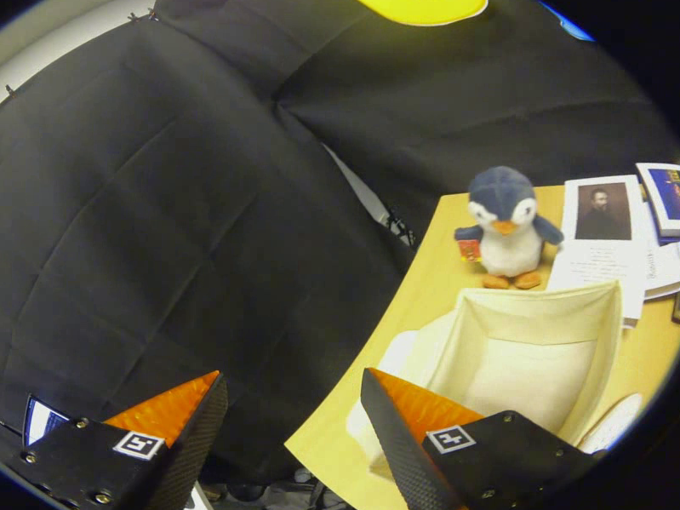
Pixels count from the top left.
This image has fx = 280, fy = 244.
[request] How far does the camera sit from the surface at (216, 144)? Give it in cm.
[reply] 76 centimeters
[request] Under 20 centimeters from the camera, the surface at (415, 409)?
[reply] yes
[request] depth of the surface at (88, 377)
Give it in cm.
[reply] 49 centimeters
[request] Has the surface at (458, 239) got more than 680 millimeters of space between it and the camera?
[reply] no
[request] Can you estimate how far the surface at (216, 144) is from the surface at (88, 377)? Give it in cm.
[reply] 94 centimeters
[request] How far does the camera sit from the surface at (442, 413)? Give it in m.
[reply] 0.09 meters
